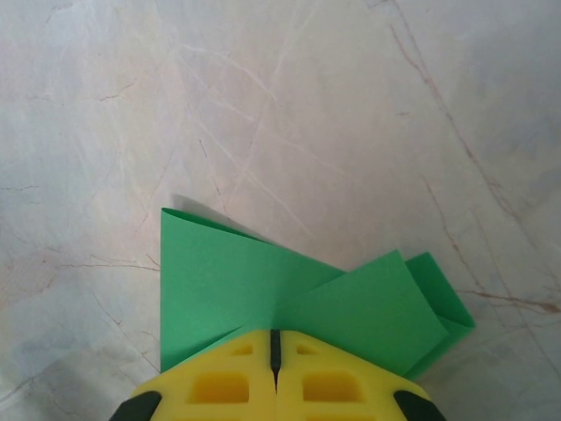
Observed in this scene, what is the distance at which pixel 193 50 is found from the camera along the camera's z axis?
0.086 meters

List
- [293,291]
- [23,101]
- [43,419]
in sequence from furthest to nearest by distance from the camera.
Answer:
[43,419]
[23,101]
[293,291]

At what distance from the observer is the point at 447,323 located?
0.071 metres

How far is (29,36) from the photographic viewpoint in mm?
120

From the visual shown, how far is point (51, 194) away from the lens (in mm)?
137

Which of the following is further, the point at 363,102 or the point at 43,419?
the point at 43,419

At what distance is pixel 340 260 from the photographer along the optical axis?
0.080 metres

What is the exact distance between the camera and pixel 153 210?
0.108 metres

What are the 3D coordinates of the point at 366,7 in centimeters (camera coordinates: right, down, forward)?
(1.5, -3.6, 6.5)

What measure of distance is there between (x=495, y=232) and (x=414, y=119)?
0.024 meters

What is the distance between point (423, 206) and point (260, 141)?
1.46 inches

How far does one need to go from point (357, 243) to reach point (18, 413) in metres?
0.259

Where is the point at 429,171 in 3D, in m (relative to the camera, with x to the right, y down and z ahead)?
(0.026, -0.007, 0.066)

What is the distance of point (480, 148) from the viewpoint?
0.200 feet

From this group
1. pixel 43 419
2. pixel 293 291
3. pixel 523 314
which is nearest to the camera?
pixel 523 314

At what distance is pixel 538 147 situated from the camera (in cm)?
5.7

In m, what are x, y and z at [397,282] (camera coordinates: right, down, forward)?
(0.023, 0.014, 0.073)

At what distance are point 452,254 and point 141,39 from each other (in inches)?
3.50

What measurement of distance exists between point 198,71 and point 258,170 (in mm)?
28

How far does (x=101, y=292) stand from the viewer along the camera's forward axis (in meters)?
0.135

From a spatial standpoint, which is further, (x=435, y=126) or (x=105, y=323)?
(x=105, y=323)

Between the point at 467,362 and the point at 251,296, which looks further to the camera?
the point at 251,296

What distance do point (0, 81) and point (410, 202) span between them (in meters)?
0.155
